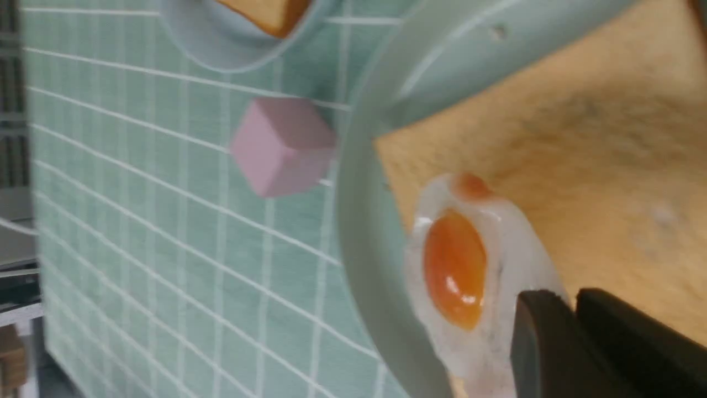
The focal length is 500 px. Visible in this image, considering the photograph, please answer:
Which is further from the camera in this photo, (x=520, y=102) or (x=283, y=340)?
(x=283, y=340)

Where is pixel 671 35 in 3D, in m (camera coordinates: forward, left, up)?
(0.136, -0.083, 0.047)

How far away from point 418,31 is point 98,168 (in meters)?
0.38

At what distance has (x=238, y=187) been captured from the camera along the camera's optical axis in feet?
1.05

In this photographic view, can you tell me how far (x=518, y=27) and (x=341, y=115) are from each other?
3.88 inches

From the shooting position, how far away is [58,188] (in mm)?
555

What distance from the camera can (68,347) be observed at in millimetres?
608

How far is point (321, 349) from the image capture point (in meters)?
0.29

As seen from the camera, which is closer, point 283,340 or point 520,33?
point 520,33

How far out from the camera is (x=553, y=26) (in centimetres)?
17.2

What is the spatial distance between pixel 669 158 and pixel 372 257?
134 mm

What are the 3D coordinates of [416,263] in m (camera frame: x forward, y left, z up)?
(0.174, -0.018, -0.019)

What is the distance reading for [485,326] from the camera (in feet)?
0.48

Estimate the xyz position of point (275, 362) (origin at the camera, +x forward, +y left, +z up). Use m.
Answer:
(0.319, 0.056, -0.098)

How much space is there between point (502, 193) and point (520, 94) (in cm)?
3.4

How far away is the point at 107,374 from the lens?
0.53 metres

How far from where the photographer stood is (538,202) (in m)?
0.17

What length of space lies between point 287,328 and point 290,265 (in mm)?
42

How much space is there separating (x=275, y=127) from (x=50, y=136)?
17.07 inches

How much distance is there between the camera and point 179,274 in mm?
391

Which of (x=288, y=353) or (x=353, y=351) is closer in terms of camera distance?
(x=353, y=351)

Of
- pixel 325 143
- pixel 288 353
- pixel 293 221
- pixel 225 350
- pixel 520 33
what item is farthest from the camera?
pixel 225 350

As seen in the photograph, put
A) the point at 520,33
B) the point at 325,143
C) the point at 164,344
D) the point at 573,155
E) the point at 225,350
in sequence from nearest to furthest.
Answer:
the point at 573,155, the point at 520,33, the point at 325,143, the point at 225,350, the point at 164,344
